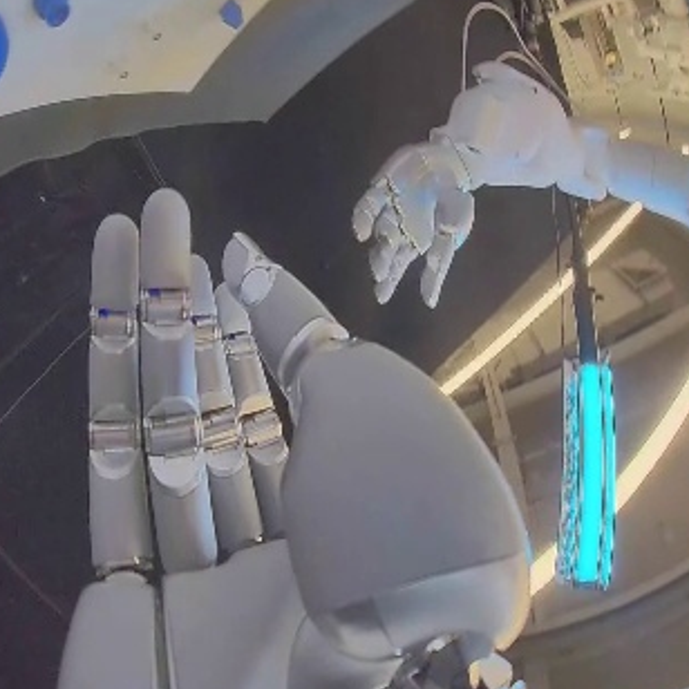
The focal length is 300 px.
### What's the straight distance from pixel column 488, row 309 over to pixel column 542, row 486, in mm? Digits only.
1972

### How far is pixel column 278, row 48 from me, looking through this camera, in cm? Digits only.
40.0

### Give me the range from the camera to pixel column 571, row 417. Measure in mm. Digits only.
540

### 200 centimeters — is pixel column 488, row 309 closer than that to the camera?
yes

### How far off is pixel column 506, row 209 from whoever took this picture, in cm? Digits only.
121.7

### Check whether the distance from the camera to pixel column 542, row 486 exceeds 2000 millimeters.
yes

